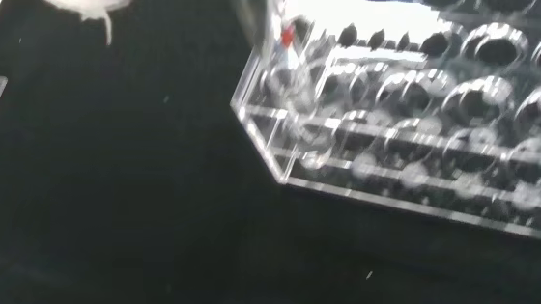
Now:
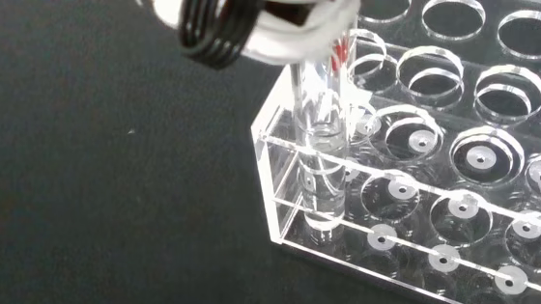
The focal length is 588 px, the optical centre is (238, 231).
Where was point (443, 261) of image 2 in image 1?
[413, 175]
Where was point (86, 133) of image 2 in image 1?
[134, 105]
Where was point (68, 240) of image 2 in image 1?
[130, 190]
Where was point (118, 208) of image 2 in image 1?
[164, 162]
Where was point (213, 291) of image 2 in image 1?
[240, 218]
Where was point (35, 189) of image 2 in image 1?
[102, 154]
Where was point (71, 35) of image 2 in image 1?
[113, 23]
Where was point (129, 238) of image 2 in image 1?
[175, 184]
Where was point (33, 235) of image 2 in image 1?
[105, 189]
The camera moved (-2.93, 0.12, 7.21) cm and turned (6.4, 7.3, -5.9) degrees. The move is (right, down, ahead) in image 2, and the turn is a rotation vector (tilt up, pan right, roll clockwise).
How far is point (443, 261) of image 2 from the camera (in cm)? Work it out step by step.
In image 1: (413, 175)
Lens distortion: small
Without the rotation = (413, 175) rotated by (-6.4, -7.3, 5.9) degrees = (335, 255)
Shift in x = 335 - 443 = -108 px
Pixels from centre = 335 - 238 = 97 px
Depth = (focal length * move right - pixels from centre * move ahead) / shift = (588 * (-2.93) - 97 * 7.21) / (-108) = (-1722.84 - 699.37) / (-108) = -2422.21 / (-108) = 22.4 cm
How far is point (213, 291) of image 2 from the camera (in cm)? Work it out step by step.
In image 1: (240, 218)
Lens distortion: small
Without the rotation = (240, 218) rotated by (-6.4, -7.3, 5.9) degrees = (163, 280)
Shift in x = 163 - 213 = -50 px
Pixels from centre = 163 - 238 = -75 px
Depth = (focal length * move right - pixels from centre * move ahead) / shift = (588 * (-2.93) - (-75) * 7.21) / (-50) = (-1722.84 - (-540.75)) / (-50) = -1182.09 / (-50) = 23.6 cm
